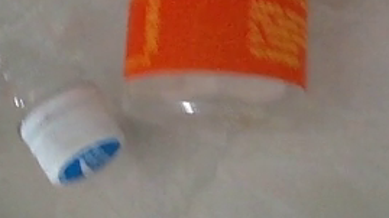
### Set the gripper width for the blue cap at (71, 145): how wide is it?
about 3.0 centimeters

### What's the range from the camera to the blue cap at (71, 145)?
about 18.9 centimeters

